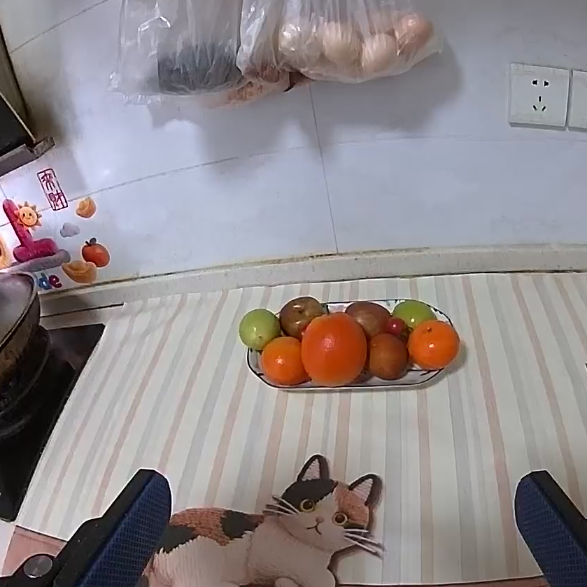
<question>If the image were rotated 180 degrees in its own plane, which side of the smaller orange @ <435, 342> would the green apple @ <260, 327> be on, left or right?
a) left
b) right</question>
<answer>b</answer>
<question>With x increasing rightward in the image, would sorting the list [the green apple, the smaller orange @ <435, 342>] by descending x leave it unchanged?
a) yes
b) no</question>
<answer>b</answer>
